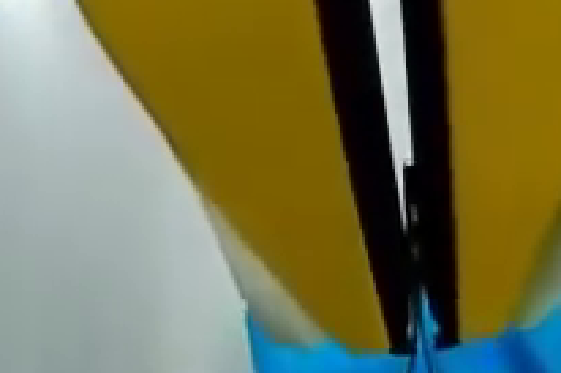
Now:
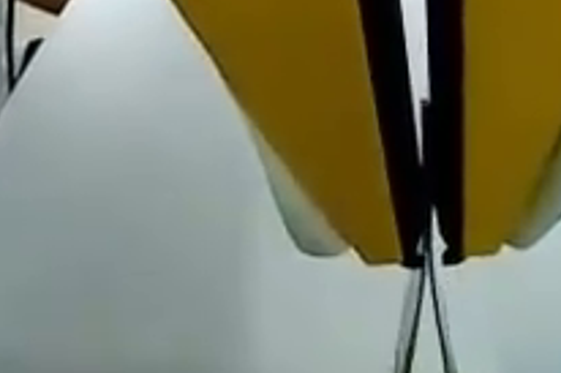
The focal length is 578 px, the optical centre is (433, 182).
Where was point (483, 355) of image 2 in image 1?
[200, 371]
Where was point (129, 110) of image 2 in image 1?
out of view
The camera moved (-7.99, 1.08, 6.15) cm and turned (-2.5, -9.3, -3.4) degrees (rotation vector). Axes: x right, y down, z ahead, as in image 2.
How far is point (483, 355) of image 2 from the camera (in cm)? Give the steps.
In image 1: (200, 371)
Lens distortion: too large to triangulate
Depth by eye ≈ 17.2 cm
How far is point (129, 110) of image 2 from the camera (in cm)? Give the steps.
In image 1: out of view, so can't triangulate
Depth by eye ≈ 25.8 cm
